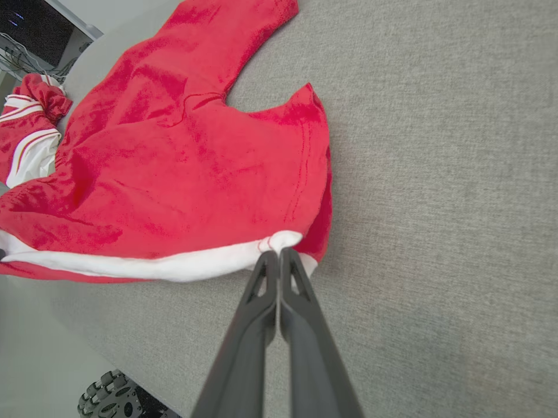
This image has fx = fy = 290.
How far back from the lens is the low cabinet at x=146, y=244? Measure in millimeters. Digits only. no low cabinet visible
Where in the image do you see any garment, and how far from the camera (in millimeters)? x=163, y=162, 236 mm
